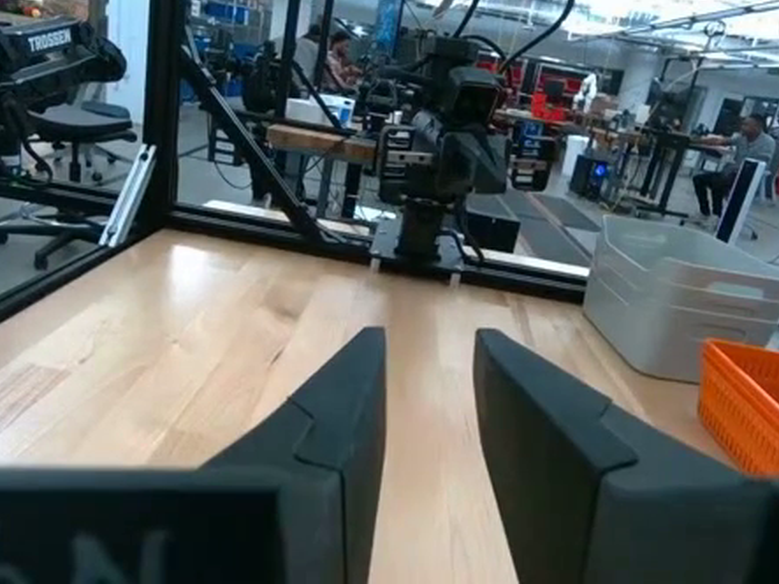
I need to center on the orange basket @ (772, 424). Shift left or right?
Right
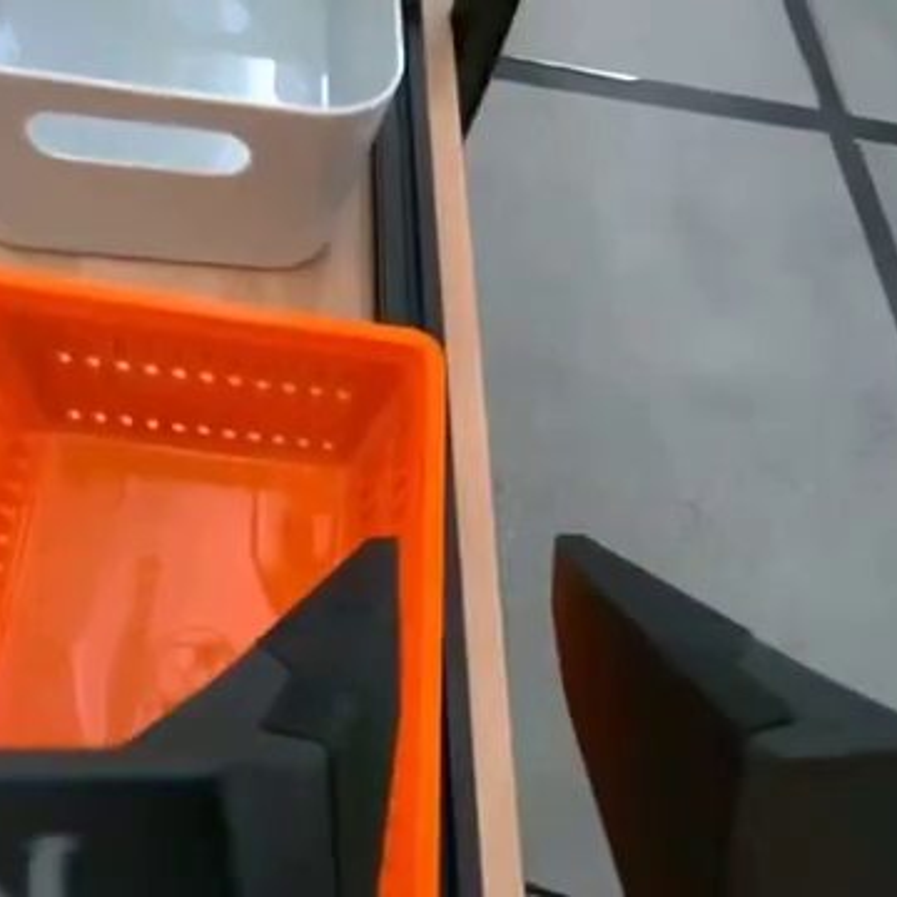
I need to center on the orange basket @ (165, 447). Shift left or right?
Left
